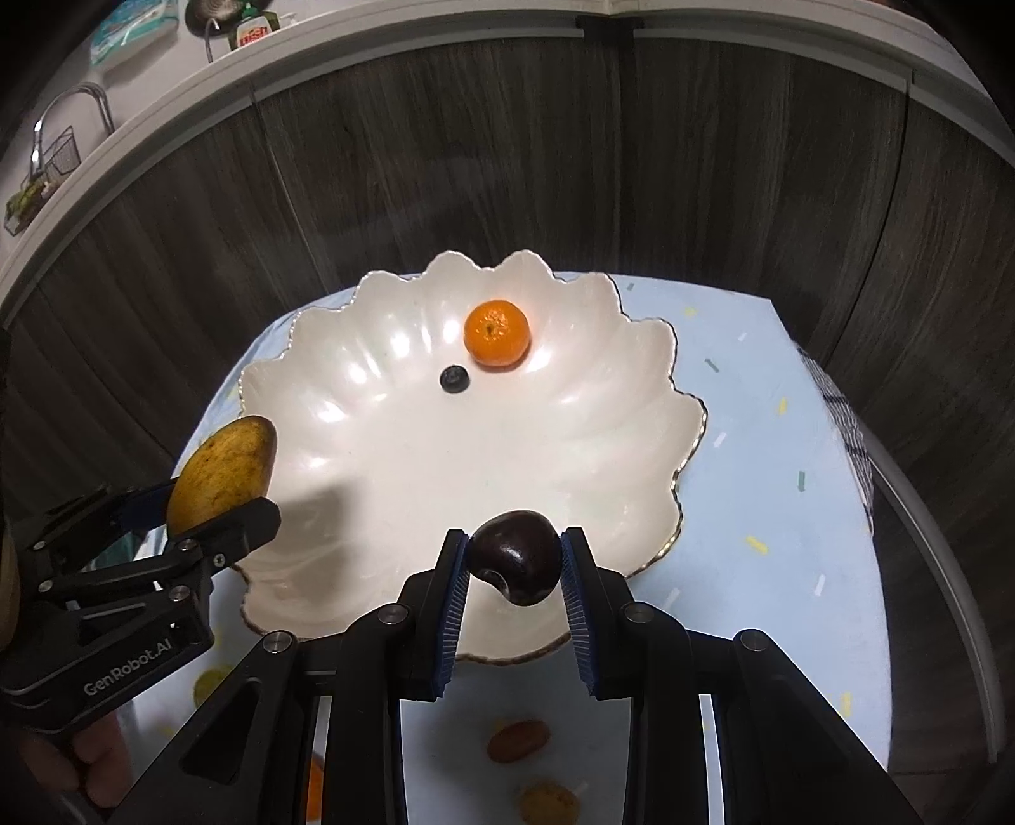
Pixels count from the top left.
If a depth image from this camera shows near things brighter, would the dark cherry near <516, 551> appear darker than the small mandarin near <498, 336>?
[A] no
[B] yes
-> A
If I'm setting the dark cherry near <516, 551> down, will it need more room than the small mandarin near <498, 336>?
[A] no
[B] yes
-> A
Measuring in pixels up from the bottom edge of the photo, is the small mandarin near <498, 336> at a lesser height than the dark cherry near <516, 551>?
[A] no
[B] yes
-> A
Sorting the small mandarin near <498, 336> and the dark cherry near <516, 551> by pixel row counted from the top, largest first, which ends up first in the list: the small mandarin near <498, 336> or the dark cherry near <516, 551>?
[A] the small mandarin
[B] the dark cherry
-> B
